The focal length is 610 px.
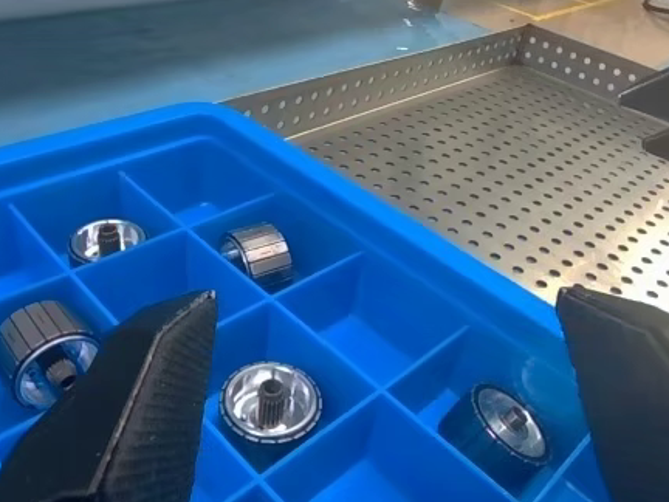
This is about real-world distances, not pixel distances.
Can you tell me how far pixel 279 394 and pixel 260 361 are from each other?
21mm

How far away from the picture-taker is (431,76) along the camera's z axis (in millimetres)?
543

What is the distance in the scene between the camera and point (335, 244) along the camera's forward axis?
267 millimetres

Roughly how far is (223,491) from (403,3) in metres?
0.692

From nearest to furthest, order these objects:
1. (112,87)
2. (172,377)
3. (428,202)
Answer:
(172,377), (428,202), (112,87)

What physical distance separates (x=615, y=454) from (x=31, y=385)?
0.188m

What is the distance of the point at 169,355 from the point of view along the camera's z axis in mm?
80

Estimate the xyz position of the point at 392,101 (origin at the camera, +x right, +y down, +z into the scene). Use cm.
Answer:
(4.8, -12.6, 51.4)

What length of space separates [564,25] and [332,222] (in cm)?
64.4

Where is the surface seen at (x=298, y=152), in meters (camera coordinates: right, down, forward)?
(-0.019, -0.049, 0.306)

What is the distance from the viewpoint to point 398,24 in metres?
0.688

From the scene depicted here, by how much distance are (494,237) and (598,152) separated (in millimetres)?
178

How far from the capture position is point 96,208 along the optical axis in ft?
0.957

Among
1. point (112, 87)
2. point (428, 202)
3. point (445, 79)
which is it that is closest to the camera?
point (428, 202)

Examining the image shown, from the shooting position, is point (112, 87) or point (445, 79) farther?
point (445, 79)

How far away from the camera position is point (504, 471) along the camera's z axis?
20.1 centimetres

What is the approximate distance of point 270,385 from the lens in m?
0.203

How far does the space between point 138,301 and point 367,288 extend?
9.8 centimetres

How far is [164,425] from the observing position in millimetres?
76

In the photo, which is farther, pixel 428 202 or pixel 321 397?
pixel 428 202

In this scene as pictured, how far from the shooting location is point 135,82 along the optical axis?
0.472 metres

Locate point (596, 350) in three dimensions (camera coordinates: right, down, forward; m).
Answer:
(0.039, 0.015, 0.090)

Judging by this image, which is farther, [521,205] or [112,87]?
[112,87]
